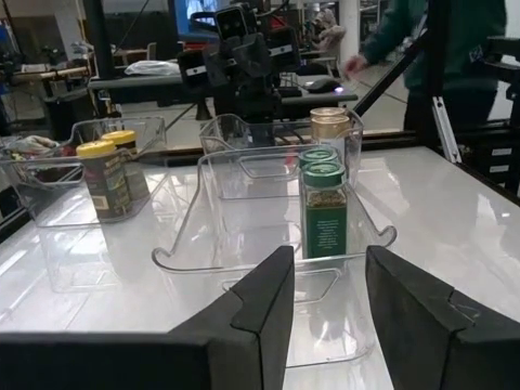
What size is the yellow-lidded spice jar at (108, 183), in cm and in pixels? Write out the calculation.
Real size ~ 11.4 cm
Endpoints: (95, 141), (119, 216)
Size in the image = sqrt((119 - 95)**2 + (216 - 141)**2) = 79 px
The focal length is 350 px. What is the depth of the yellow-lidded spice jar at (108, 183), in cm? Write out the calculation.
Distance = focal length * real size / size in the image = 350 * 11.4 / 79 = 50.5 cm
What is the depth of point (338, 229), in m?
0.361
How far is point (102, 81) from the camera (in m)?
1.045
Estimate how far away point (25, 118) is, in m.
3.892
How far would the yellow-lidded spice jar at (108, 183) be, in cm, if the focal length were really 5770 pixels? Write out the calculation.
Distance = focal length * real size / size in the image = 5770 * 11.4 / 79 = 832.6 cm
